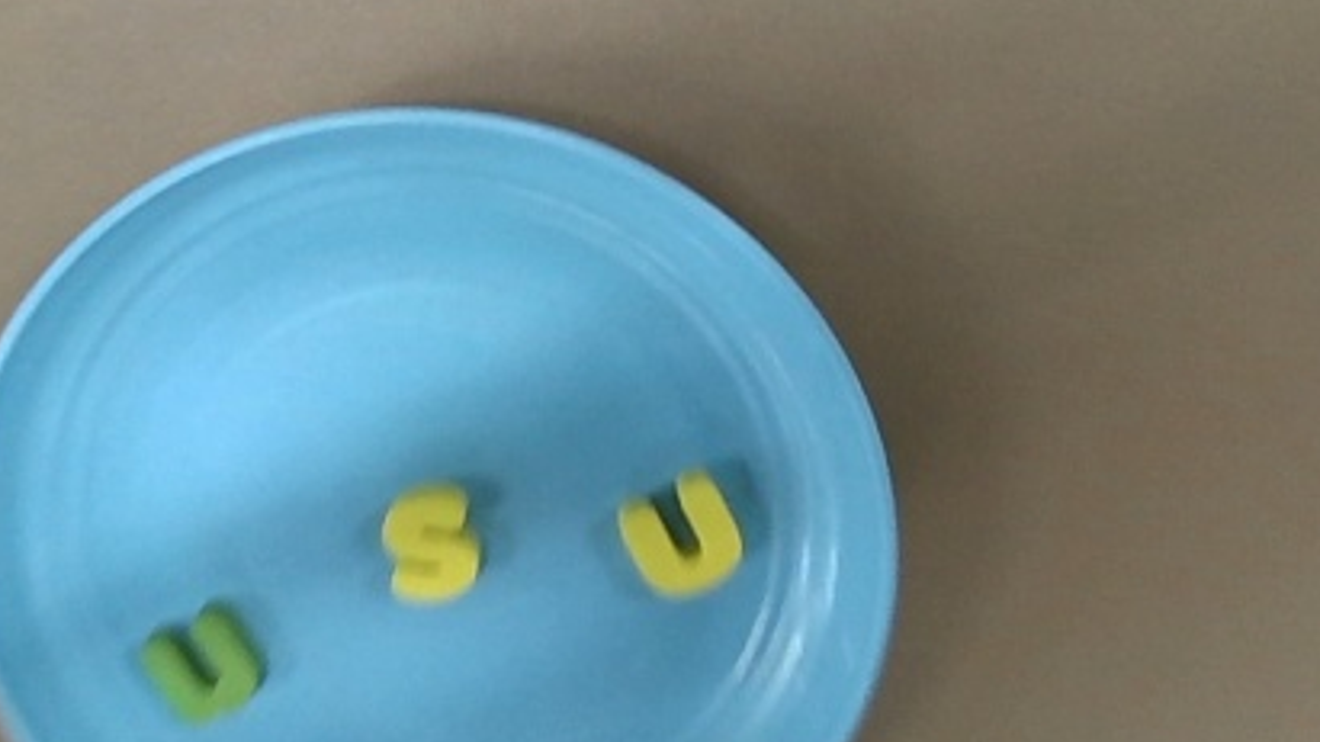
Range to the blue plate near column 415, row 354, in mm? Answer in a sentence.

The blue plate near column 415, row 354 sits 270 millimetres from the camera.

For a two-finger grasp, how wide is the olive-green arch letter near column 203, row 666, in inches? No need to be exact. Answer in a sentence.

Edge to edge, the olive-green arch letter near column 203, row 666 spans 1 inch.

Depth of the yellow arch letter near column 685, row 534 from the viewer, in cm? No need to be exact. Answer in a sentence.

The yellow arch letter near column 685, row 534 sits 28 centimetres from the camera.

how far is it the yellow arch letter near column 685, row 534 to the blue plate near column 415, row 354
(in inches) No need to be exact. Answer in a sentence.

The yellow arch letter near column 685, row 534 and the blue plate near column 415, row 354 sit about 3 inches from each other.

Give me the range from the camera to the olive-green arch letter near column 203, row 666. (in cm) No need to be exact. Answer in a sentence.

The olive-green arch letter near column 203, row 666 is at a depth of 29 centimetres.

